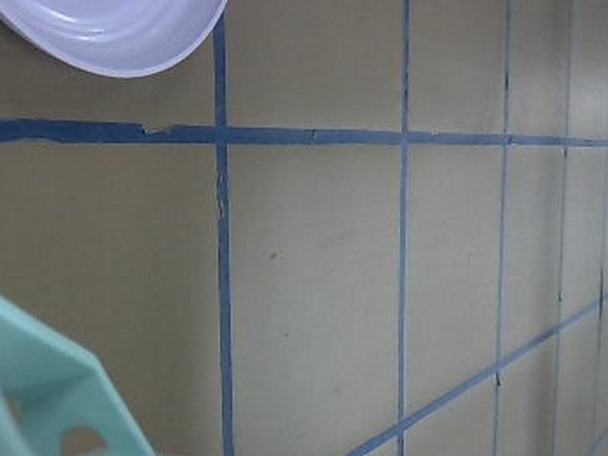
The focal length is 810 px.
Prompt: Tell me if the spot at pixel (x=460, y=28) is farther away than the spot at pixel (x=580, y=182). Return a boolean.
Response: false

Prompt: Could you estimate how far the spot at pixel (x=173, y=76) is from the camera? [millimeters] Roughly is fine.
Response: 425 mm

Prompt: Where along the depth axis is the spot at pixel (x=152, y=207), counting from the camera? [millimeters] Roughly is fine.
Response: 414 mm

Prompt: camera to the spot at pixel (x=32, y=367) distance pls
[millimeters] Roughly is fine.
Response: 200 mm

Prompt: I'm checking: the spot at pixel (x=533, y=439) further than 2000 mm from the camera? Return a boolean.
Response: false

